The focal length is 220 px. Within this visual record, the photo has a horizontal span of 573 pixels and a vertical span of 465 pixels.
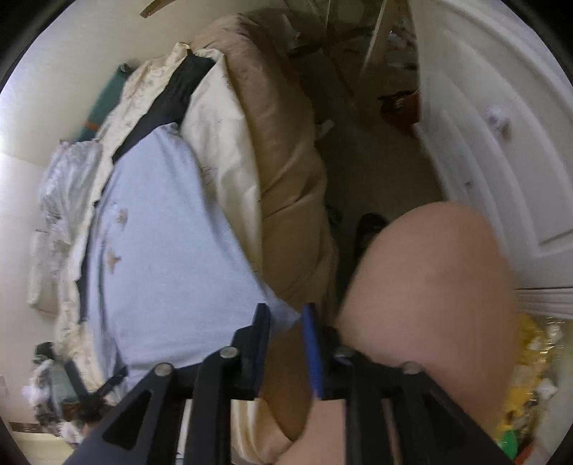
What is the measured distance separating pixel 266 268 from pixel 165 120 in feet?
1.36

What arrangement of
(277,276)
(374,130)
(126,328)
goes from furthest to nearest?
(374,130)
(126,328)
(277,276)

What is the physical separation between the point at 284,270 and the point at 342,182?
554 millimetres

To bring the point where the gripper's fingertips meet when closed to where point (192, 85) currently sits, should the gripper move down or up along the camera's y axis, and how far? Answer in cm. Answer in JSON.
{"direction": "up", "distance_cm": 40.3}

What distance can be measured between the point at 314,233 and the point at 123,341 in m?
0.38

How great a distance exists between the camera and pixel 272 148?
25.2cm

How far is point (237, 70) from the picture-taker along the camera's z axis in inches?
11.54

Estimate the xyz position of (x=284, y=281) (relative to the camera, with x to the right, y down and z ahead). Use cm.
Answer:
(-0.2, 3.4, 22.8)

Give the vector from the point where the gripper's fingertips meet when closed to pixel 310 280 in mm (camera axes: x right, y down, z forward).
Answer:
(26, -1, 113)

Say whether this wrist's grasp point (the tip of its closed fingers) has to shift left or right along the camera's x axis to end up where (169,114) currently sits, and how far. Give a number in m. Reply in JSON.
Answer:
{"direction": "left", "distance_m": 0.263}

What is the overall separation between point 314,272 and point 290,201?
85 millimetres

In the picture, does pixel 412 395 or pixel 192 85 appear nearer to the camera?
pixel 412 395

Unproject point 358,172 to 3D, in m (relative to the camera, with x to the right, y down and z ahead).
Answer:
(0.238, -0.254, 0.672)

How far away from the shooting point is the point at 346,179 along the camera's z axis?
27.06 inches

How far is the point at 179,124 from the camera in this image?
1.135 feet

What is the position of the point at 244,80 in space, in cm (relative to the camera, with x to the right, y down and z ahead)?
(-7.0, -28.2, 28.4)

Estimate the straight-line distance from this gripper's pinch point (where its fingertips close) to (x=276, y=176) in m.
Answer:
0.17

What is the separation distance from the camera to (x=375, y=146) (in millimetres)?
654

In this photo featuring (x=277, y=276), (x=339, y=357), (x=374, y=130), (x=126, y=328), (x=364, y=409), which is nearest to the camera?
(x=364, y=409)

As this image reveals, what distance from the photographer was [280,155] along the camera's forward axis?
9.98 inches

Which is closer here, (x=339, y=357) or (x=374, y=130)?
(x=339, y=357)

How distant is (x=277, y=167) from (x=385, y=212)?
49.6 centimetres

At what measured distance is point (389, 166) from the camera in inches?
24.80

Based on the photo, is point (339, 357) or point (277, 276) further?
point (277, 276)

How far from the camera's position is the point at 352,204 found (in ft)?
2.21

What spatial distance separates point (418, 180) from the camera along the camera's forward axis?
58.6 cm

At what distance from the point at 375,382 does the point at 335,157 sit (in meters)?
0.76
